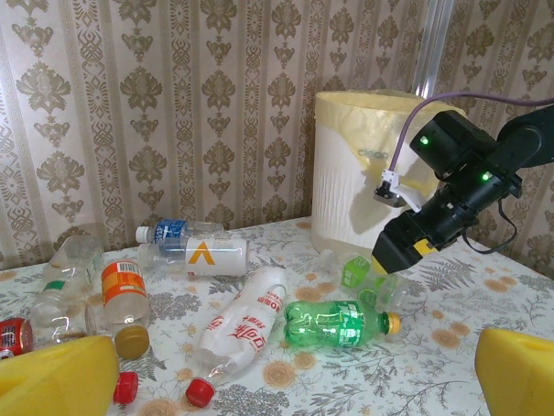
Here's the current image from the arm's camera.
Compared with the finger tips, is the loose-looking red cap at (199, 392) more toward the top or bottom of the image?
bottom
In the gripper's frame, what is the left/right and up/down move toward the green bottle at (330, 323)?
5.4 cm to the right, 25.8 cm down
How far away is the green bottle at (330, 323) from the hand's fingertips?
~39.6 cm
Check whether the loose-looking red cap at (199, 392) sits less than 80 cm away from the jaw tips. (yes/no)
yes
